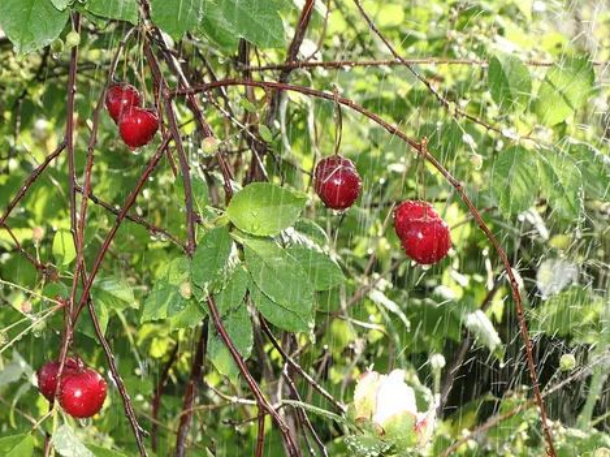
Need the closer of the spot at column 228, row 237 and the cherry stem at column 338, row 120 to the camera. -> the spot at column 228, row 237
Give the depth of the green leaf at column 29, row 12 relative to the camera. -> roughly 54.8 centimeters
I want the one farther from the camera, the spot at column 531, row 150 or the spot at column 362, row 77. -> the spot at column 362, row 77
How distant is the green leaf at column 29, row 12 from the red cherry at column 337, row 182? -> roughly 15.9 centimeters
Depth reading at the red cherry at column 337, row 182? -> roughly 64.5 centimeters
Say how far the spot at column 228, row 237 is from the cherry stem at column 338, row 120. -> roughly 11.4 centimeters
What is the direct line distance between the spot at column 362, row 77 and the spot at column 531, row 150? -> roughly 30.0 centimeters
